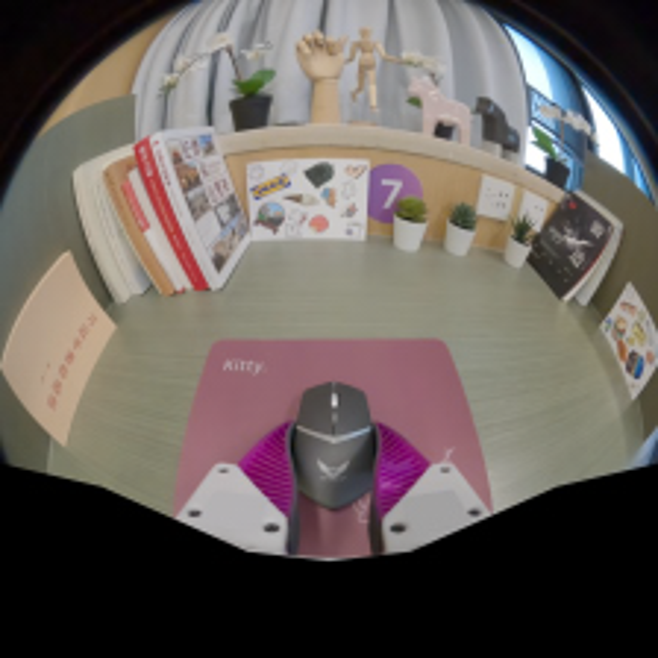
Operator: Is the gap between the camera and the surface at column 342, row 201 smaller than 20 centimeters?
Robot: no
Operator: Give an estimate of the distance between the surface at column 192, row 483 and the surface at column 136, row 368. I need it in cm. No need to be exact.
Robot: 16
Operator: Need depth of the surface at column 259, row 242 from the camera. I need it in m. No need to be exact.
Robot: 0.45
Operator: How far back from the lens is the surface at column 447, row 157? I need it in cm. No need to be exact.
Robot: 35
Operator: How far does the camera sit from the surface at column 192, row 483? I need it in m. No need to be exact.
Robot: 0.16
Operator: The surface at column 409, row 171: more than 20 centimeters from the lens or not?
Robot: yes
